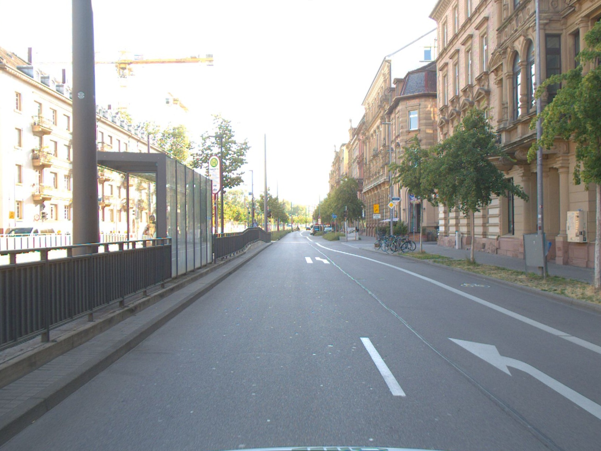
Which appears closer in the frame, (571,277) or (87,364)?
(87,364)

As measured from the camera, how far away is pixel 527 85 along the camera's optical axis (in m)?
23.9

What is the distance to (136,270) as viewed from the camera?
10114 millimetres

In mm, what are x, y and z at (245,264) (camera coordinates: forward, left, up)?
(24159, 2181, -1459)

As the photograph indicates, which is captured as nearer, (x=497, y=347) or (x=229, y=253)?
(x=497, y=347)

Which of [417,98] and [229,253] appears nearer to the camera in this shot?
[229,253]

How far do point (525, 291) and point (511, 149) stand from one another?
34.4 ft

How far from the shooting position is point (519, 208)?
27.0m

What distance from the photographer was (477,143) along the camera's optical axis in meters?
23.6

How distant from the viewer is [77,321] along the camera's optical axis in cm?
788

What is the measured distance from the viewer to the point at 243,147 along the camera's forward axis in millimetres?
25832

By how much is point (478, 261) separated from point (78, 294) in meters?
20.9

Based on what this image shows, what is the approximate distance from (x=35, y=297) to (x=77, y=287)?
121 centimetres

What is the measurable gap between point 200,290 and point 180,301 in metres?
1.93

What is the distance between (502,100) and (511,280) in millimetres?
14280

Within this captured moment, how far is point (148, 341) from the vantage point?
8170 millimetres

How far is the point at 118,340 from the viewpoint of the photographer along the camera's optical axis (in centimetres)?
755

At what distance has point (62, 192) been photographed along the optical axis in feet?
216

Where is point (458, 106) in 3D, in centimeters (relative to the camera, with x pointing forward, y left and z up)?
(3776, -986, 709)

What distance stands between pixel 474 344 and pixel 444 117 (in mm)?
35032

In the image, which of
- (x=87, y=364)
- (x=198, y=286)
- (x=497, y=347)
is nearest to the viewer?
(x=87, y=364)

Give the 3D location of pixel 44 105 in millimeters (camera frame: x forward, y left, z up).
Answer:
(61528, 25842, 11576)

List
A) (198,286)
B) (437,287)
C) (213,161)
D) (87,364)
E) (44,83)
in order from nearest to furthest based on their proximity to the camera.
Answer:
(87,364) < (198,286) < (437,287) < (213,161) < (44,83)
